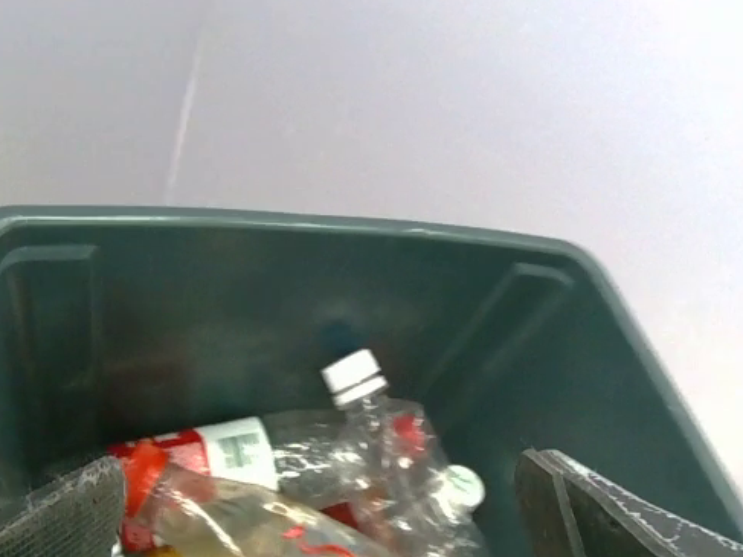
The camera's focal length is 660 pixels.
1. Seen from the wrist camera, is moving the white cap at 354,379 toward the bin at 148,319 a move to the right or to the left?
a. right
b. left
b.
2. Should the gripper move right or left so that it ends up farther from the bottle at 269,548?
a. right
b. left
a.
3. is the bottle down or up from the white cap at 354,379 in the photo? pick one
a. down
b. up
a.
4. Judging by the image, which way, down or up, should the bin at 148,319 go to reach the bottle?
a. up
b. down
b.
